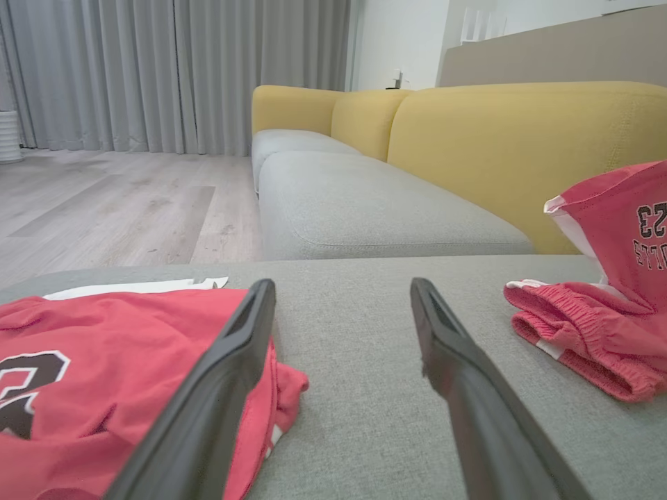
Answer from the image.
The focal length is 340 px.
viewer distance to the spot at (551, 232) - 74.5 centimeters.
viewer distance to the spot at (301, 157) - 131.3 centimeters.
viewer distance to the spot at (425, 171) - 130.3 centimeters.
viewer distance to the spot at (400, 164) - 151.9 centimeters.
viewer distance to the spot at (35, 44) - 274.7 centimeters.
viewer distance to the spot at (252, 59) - 318.2 centimeters.
